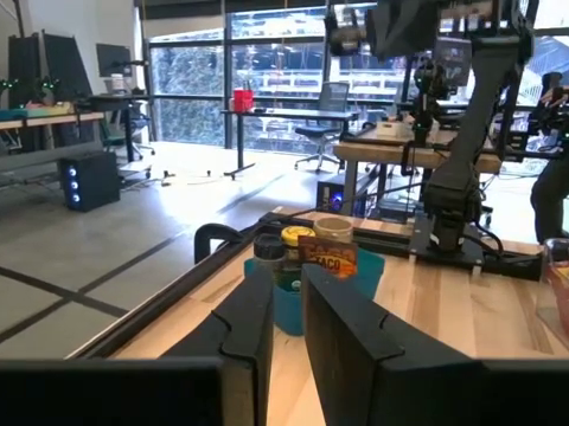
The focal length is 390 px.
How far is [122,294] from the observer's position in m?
2.17

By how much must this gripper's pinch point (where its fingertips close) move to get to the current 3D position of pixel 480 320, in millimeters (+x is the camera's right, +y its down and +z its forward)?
(277, 133, 454)

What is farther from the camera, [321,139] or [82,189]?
[321,139]

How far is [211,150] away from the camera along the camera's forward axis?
5.53 m

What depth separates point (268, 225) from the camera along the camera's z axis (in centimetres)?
84.8

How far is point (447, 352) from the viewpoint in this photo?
62mm

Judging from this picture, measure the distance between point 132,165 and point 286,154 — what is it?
2.08m

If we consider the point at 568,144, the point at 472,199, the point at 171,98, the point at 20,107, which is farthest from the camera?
the point at 171,98

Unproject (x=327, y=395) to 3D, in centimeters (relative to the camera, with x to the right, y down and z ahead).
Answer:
(0.9, 3.9, 8.2)

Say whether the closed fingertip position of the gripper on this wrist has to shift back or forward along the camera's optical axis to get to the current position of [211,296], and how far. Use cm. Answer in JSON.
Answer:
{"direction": "forward", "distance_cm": 48.3}

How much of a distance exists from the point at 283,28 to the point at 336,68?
837 mm

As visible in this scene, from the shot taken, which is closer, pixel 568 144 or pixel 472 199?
pixel 472 199

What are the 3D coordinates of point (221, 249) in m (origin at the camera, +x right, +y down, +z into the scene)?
(-0.122, 0.069, 0.723)

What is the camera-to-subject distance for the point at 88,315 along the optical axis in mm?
1951

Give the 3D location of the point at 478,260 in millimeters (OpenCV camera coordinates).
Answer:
(338, 84, 695)

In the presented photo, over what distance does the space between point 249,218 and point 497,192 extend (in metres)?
2.81

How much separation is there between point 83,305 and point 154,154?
147.81 inches

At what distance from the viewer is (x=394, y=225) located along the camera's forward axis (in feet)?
2.94

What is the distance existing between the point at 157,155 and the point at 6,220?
2.45 m

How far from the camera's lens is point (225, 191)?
13.754 feet

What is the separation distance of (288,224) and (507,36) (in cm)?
52.8

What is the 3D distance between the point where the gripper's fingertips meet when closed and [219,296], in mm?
507

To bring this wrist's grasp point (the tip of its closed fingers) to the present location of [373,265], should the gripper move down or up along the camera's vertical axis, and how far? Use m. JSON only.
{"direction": "down", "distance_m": 0.060}

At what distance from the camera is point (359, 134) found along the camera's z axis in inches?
91.70

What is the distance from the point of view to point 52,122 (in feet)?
10.64

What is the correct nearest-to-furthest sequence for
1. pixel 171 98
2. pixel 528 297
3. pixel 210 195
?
pixel 528 297
pixel 210 195
pixel 171 98

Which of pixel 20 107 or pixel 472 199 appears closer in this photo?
pixel 472 199
